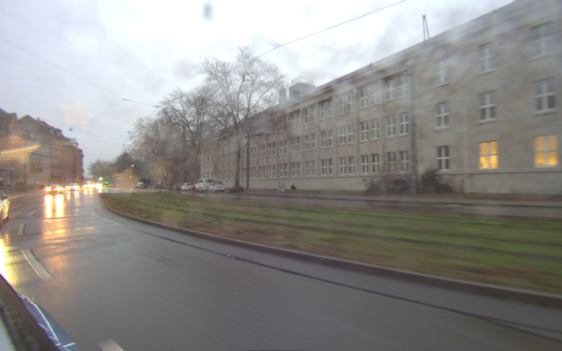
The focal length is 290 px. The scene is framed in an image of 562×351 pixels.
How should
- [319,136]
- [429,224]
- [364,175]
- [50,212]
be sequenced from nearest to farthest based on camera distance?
1. [429,224]
2. [50,212]
3. [364,175]
4. [319,136]

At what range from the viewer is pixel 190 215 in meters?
11.1

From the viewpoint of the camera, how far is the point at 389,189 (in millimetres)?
23878

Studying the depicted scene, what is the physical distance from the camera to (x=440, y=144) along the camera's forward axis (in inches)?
944

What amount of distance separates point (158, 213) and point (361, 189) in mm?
23513

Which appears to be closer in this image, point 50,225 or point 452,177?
point 50,225

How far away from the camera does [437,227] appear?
7786 mm

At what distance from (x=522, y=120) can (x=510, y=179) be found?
388 cm

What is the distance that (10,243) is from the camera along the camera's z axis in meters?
7.47

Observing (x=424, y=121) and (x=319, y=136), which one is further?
(x=319, y=136)

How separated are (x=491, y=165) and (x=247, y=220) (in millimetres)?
20146

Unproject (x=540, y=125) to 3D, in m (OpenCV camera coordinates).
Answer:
(16.85, -3.04, 18.64)

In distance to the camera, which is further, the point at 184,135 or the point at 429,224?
the point at 184,135

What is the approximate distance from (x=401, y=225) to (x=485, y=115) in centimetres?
2206

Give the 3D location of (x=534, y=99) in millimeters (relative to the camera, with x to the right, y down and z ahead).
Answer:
(16692, -4760, 18907)

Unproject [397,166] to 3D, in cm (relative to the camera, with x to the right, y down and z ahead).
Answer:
(1149, -74, 2766)

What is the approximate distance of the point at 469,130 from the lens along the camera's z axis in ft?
72.6

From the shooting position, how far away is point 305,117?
132ft

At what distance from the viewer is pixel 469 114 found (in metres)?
22.2

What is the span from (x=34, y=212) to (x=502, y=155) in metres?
29.5

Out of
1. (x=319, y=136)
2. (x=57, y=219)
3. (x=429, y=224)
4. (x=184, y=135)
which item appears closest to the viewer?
(x=429, y=224)

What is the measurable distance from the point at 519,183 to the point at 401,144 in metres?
9.70

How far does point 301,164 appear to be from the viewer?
40256 millimetres
